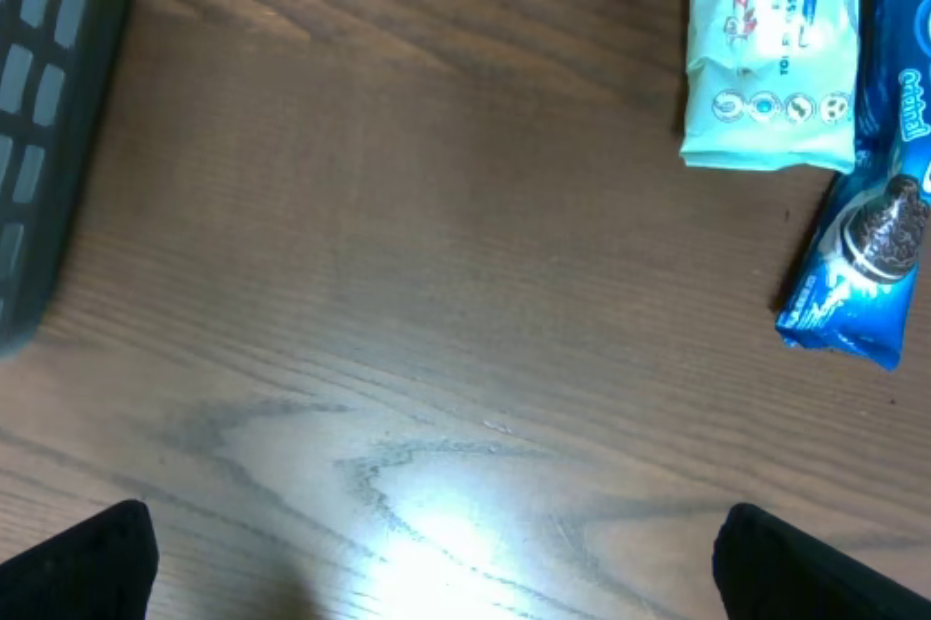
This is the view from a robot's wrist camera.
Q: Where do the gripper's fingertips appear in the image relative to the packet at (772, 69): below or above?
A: below
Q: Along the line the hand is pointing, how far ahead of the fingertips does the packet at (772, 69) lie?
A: ~21.2 cm
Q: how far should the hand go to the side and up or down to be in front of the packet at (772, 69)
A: right 15.2 cm / up 6.1 cm
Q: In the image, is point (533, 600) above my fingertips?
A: no
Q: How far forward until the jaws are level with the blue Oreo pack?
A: ~20.2 cm
